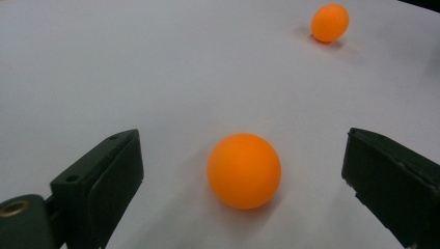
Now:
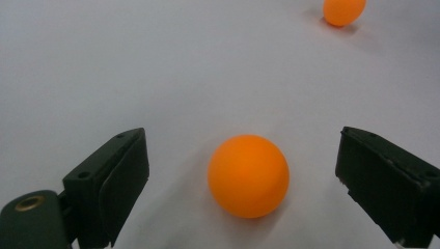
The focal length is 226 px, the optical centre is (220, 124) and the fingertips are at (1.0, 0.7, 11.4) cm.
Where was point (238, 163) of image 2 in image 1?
[234, 158]
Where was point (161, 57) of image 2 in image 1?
[160, 67]
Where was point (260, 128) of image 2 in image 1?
[255, 131]
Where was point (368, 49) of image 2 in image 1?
[354, 62]
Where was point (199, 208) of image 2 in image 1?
[199, 202]
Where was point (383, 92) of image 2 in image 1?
[369, 100]
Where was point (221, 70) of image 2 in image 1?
[217, 79]
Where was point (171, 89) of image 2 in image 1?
[170, 96]
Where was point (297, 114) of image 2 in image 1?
[290, 119]
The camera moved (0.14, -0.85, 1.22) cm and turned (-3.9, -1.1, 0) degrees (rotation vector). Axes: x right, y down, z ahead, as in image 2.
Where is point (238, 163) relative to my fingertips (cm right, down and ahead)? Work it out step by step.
Same point in image 1: (234, 158)
Lens distortion: small
Without the rotation = (234, 158) rotated by (3.9, 1.1, 0) degrees = (238, 142)
Shift in y = 142 - 163 = -21 px
Pixels from centre = 142 - 124 = 18 px
Depth = (focal length * move down - pixels from centre * move ahead) / shift = (226 * (-0.85) - 18 * 1.22) / (-21) = (-192.1 - 21.96) / (-21) = -214.06 / (-21) = 10.2 cm
Right of the camera = (x - centre x) * depth / focal length = (238 - 220) * 10.2 / 226 = 0.8 cm
Down from the camera = (y - centre y) * depth / focal length = (163 - 124) * 10.2 / 226 = 1.8 cm
Offset = (right, down, depth) - fingertips = (0.8, 1.8, 10.2) - (1.0, 0.7, 11.4) = (-0.2, 1.1, -1.2) cm
Would closing now pinch that exact spot? yes
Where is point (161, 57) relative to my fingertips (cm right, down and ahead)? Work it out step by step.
Same point in image 1: (160, 67)
Lens distortion: small
Without the rotation = (160, 67) rotated by (3.9, 1.1, 0) degrees = (163, 51)
Shift in y = 51 - 57 = -6 px, too small to triangulate
Estimated depth: about 19.3 cm
Right of the camera = (x - centre x) * depth / focal length = (161 - 220) * 19.3 / 226 = -5.0 cm
Down from the camera = (y - centre y) * depth / focal length = (57 - 124) * 19.3 / 226 = -5.7 cm
Offset = (right, down, depth) - fingertips = (-5.0, -5.7, 19.3) - (1.0, 0.7, 11.4) = (-6.0, -6.4, 7.9) cm
Would closing now pinch that exact spot? no
